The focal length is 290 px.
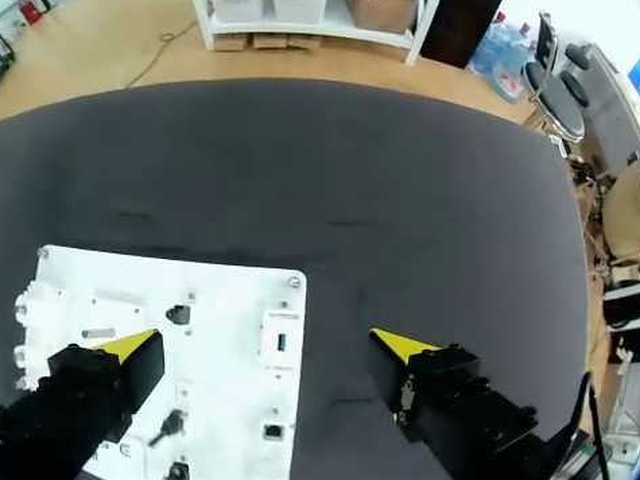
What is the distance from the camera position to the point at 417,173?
28.7 centimetres

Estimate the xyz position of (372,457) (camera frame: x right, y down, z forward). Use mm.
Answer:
(59, 204, 209)

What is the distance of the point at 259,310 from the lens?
0.733 feet

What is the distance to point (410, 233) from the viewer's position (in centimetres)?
26.8

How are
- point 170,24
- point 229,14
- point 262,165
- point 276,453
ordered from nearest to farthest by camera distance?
1. point 276,453
2. point 262,165
3. point 229,14
4. point 170,24

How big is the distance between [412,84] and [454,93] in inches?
9.45

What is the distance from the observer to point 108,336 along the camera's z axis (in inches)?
7.28

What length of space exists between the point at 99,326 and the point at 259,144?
239mm

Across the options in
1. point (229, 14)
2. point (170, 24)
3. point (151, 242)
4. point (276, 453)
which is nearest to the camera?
point (276, 453)

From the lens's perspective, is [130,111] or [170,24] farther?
[170,24]

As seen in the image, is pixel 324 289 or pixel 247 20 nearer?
pixel 324 289

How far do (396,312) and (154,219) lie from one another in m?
0.244

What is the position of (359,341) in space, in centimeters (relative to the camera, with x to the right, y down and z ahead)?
(3.6, 8.8, 23.7)

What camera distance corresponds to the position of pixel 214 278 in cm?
22.6

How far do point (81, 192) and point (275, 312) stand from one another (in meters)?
0.258

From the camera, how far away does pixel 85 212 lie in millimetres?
230

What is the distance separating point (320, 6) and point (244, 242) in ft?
4.184

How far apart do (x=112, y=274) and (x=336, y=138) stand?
26.2 cm

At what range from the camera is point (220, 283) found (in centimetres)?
22.6

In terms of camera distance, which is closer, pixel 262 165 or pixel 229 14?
pixel 262 165

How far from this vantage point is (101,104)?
0.267 meters

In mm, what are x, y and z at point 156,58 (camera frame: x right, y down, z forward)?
(-843, -999, 1128)

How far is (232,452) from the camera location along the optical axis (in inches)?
7.42
